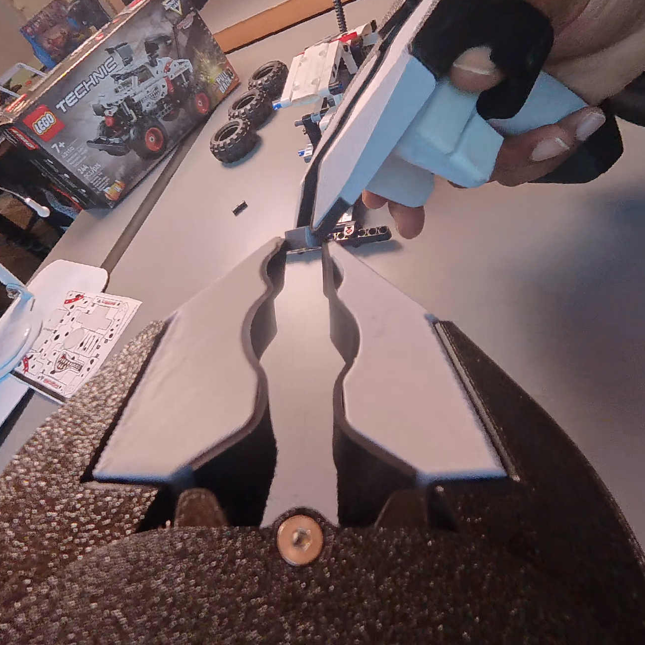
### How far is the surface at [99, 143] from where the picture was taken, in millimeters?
About 473 mm

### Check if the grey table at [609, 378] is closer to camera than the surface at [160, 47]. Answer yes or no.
Yes

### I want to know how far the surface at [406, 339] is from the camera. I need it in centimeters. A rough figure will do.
About 9 cm

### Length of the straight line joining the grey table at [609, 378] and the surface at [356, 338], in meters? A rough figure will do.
About 0.15 m

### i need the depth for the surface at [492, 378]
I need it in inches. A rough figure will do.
About 3 in

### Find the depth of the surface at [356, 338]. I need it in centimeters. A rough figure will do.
About 10 cm

